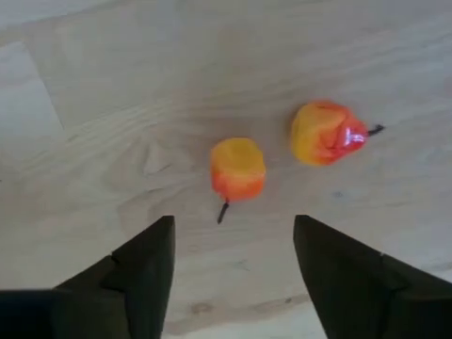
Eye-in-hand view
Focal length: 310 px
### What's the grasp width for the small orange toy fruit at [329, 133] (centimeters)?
3.2 cm

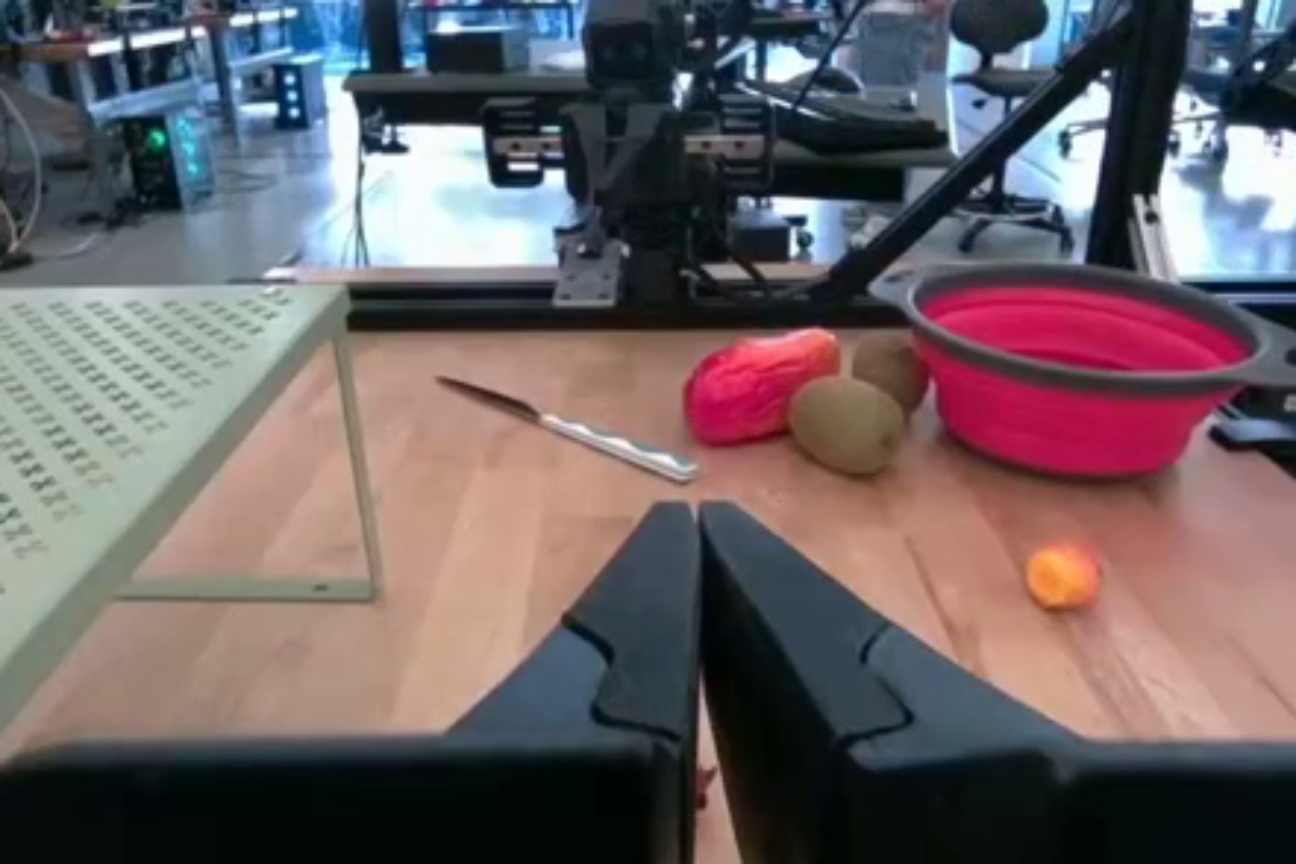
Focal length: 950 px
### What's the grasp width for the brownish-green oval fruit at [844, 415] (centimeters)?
6.7 cm

